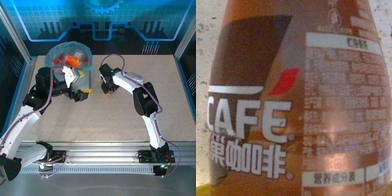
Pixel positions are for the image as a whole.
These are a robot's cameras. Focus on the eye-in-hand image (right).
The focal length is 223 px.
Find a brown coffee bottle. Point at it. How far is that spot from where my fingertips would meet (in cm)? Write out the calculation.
Where the fingertips would meet: pixel (297, 191), depth ≈ 9.3 cm
Brown coffee bottle: pixel (299, 112), depth ≈ 5.4 cm
Forward = object depth - fingertip depth = 5.4 - 9.3 = -3.9 cm
Right of the fingertips ≈ 0.0 cm
Down from the fingertips ≈ -3.4 cm
Straight-line distance = sqrt(forward^2 + right^2 + down^2) = sqrt((-3.9)^2 + 0.0^2 + (-3.4)^2) = 5.2 cm
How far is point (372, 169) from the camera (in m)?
0.06
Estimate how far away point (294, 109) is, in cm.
5.4
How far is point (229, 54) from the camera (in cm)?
6.2
